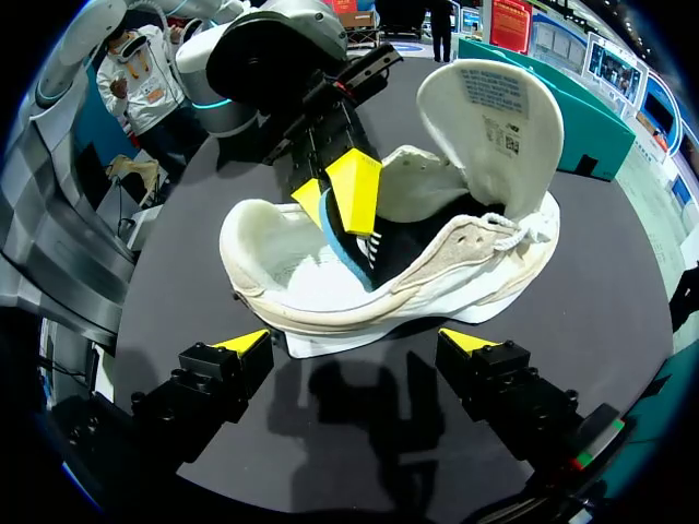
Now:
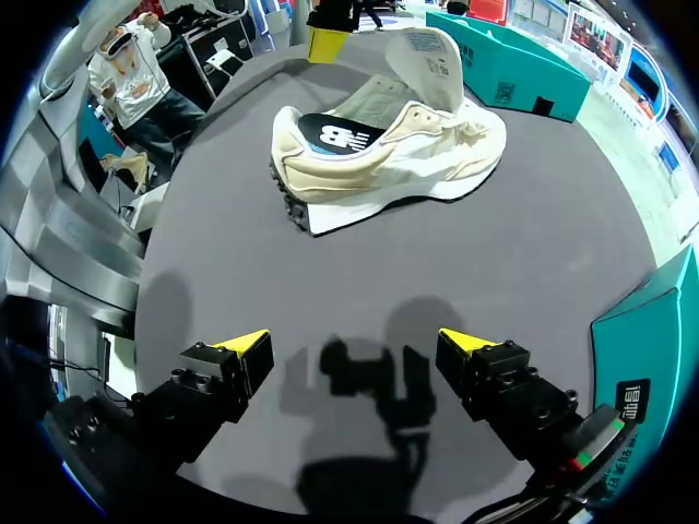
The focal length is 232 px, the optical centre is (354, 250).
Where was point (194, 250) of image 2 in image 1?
[168, 328]
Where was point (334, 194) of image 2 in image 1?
[320, 332]
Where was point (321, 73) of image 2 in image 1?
hidden
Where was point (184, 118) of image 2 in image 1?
[198, 131]
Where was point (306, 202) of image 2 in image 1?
[283, 328]
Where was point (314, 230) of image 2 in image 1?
[294, 355]
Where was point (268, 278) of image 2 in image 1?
hidden
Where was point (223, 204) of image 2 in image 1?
[199, 279]
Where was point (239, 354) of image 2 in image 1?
on the gripper
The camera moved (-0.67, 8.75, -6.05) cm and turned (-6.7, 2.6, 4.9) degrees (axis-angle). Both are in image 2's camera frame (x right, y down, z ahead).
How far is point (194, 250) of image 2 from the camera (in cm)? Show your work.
In image 1: (168, 328)
Lens distortion: too large to triangulate
Estimated depth ≈ 25.5 cm
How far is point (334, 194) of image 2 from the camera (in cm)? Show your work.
In image 1: (320, 332)
Lens distortion: small
Corrected for the turn = (320, 332) rotated by (6.7, -2.6, -4.9) degrees = (316, 306)
Shift in y = 306 − 194 = 112 px
Pixels from centre = 306 − 250 = 56 px
Depth = (focal length × move down − pixels from centre × move ahead) / shift = (232 × 8.75 − 56 × (-6.05)) / 112 = (2030 − (-338.8)) / 112 = 2368.8 / 112 = 21.2 cm
